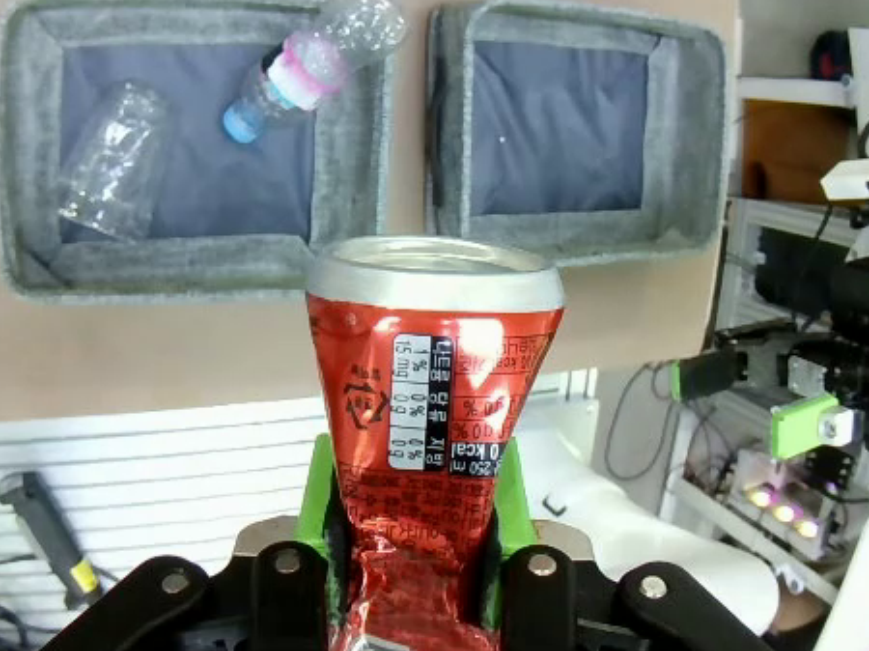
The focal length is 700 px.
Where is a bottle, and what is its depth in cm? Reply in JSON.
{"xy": [356, 31], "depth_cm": 44.0}
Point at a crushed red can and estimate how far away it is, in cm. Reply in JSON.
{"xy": [433, 331], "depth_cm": 10.7}
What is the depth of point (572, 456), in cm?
82.4
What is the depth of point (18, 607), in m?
0.726
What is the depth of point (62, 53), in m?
0.479
